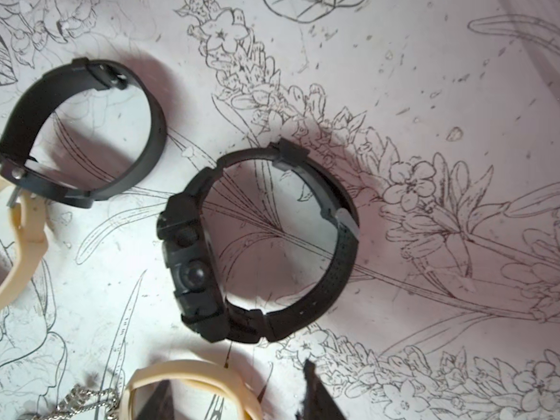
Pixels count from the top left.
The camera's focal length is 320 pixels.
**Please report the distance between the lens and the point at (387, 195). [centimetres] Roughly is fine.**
16 cm.

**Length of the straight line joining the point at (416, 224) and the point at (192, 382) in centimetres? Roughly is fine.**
12 cm.

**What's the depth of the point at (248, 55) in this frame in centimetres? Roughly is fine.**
15 cm.

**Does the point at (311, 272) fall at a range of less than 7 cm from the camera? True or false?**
False.

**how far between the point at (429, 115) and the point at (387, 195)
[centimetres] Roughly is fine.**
4 cm.

